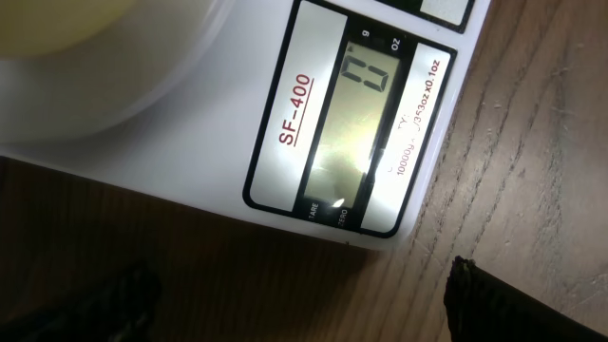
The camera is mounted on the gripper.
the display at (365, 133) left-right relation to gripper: right
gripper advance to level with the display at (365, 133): 0.027 m
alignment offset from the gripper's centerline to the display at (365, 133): 0.020 m right, 0.038 m up
